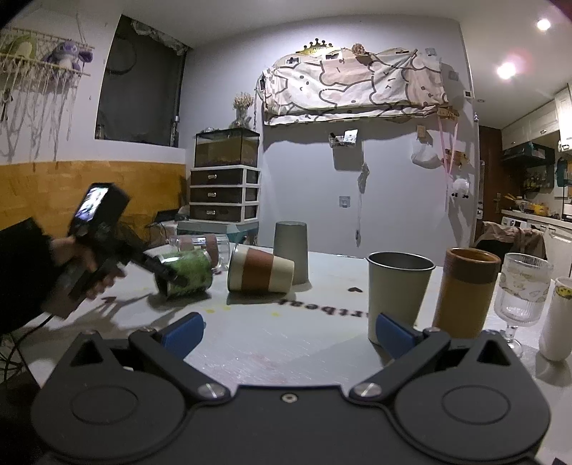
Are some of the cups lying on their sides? Yes, some are
Is the spot at pixel (x=141, y=137) or the grey tumbler @ (x=291, y=250) the nearer one? The grey tumbler @ (x=291, y=250)
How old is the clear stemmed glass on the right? The photo doesn't show how old the glass is, so I can't tell.
Depth to the spot @ (x=261, y=274), please. 16.8 inches
Could you estimate how far the steel cup @ (x=399, y=286) is from the camera? 10.5 inches
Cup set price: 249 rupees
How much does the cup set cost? The cup set costs 249 rupees.
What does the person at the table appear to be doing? Handling cups with a hand-held device
Now find how far the steel cup @ (x=399, y=286) is from the white table @ (x=286, y=340). 5.8 inches
